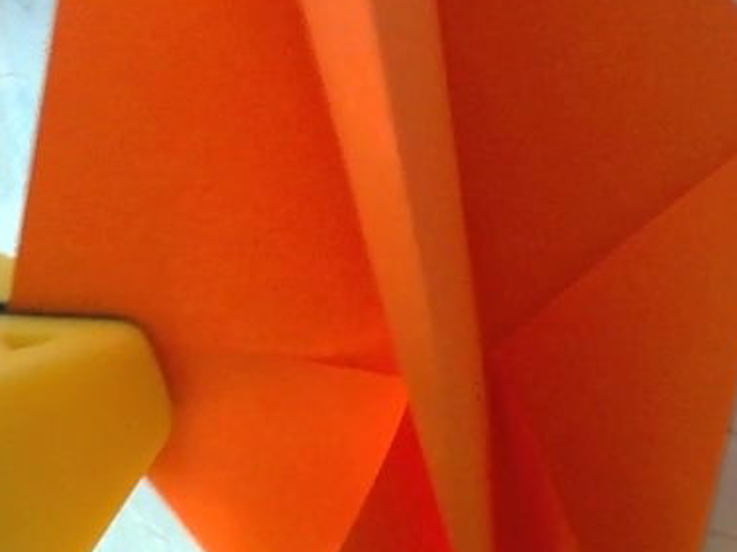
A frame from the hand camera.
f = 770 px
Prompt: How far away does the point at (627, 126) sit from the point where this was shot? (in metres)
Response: 0.082

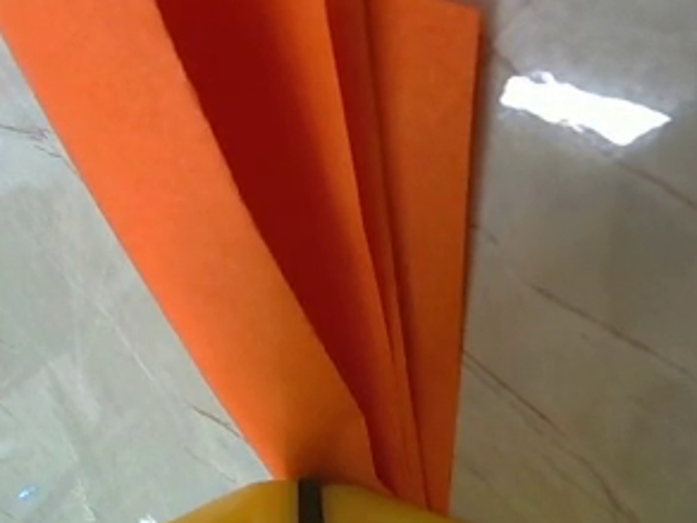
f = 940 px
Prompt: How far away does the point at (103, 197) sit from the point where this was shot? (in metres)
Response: 0.089

